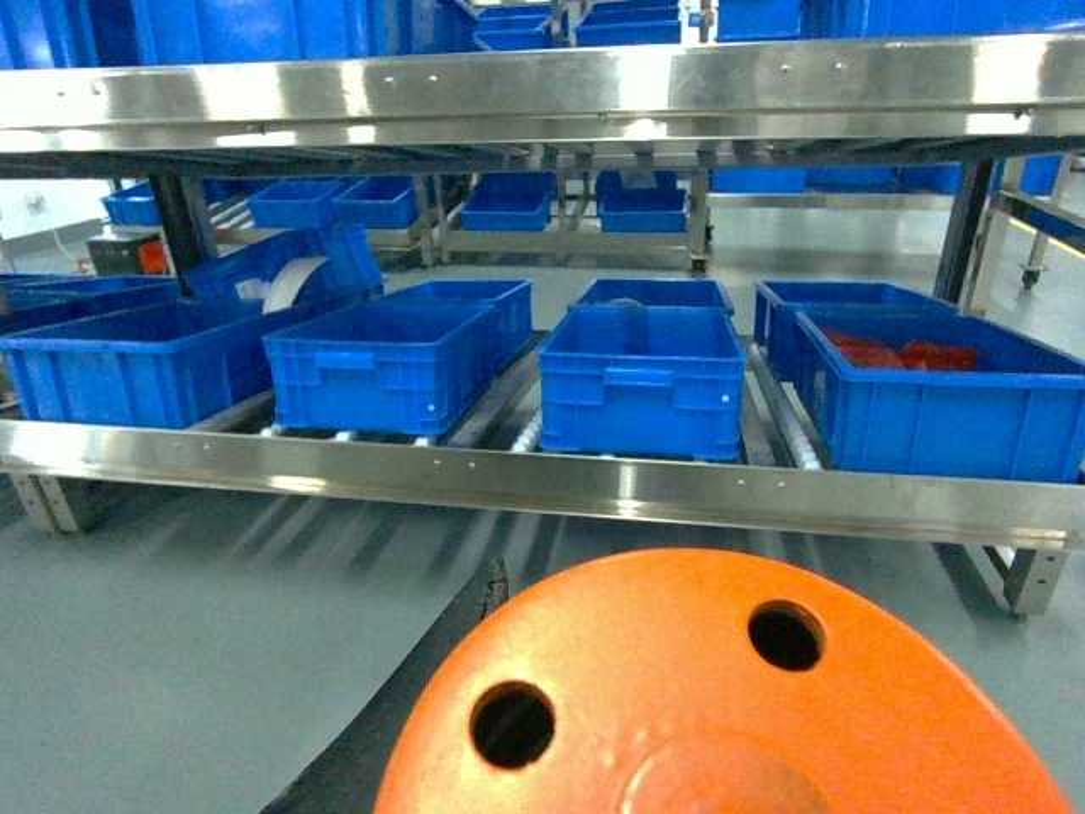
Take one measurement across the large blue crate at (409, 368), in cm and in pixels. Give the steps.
Actual size ≈ 46.2 cm
Edge pixels: (271, 363), (493, 371)
Apparent size = √((493 - 271)² + (371 - 363)²) = 222 px
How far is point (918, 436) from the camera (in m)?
0.988
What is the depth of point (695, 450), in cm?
108.4
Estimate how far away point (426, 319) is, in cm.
157.9
